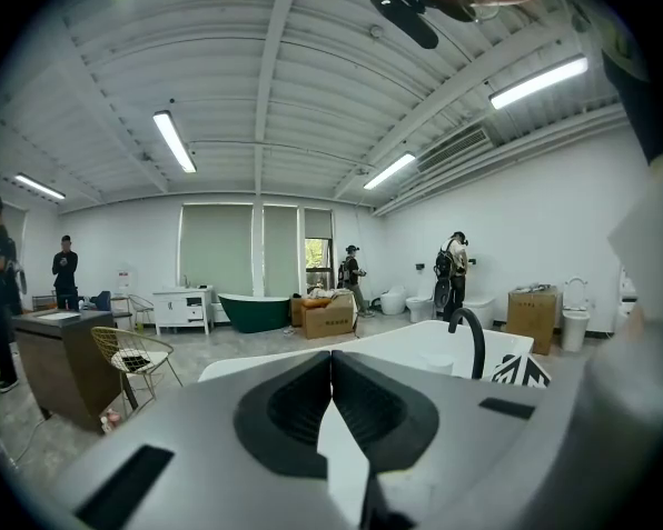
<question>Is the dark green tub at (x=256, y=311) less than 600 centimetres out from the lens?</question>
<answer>Yep.</answer>
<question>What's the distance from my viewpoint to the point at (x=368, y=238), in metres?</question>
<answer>About 4.114 metres.</answer>
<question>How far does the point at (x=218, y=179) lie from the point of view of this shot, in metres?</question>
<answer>About 2.624 metres.</answer>
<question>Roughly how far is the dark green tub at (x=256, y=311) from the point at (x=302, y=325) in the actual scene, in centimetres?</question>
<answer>About 79.4 centimetres.</answer>
